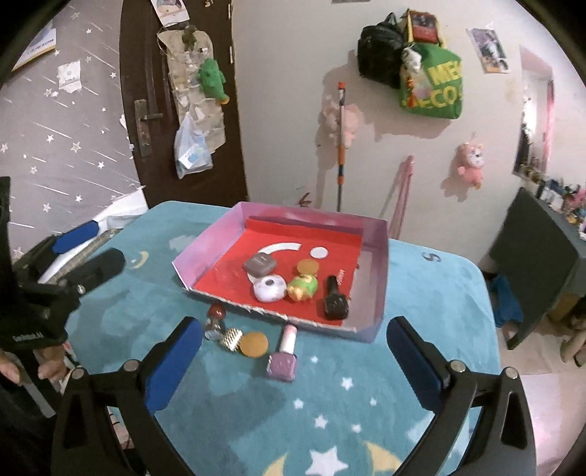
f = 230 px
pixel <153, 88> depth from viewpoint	61.4 cm
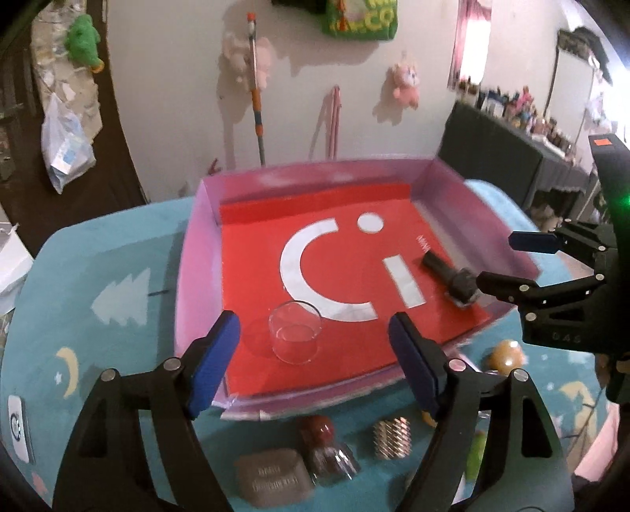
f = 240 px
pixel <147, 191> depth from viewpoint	108.7 cm
